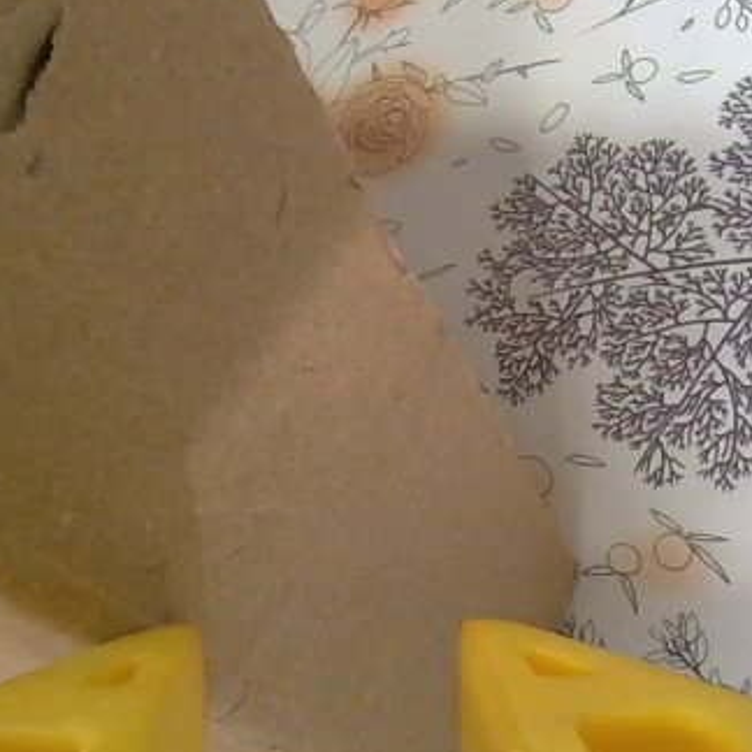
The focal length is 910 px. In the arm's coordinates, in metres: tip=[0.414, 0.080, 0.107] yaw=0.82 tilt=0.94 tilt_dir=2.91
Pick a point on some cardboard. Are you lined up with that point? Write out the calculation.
Cardboard: at (5, 340)
Spot straight below the gripper: (613, 648)
Offset right in the image ≈ -0.004 m
Offset up in the image ≈ 0.026 m
Image right, in the arm's axes = (cos(yaw), sin(yaw)) = (cos(0.82), sin(0.82)) = (0.682, 0.731)
Image up, in the arm's axes = (-sin(yaw), cos(yaw)) = (-0.731, 0.682)
Move = offset right × image right + offset up × image up = -0.004 × (0.682, 0.731) + 0.026 × (-0.731, 0.682) = (-0.022, 0.015) m
New position = tip + move = (0.414, 0.080) + (-0.022, 0.015) = (0.392, 0.095) m
Length of the move = √((-0.022)² + 0.015²) = 0.027 m
Lined up (within 0.02 m)? 0.027 ≥ 0.02, so no
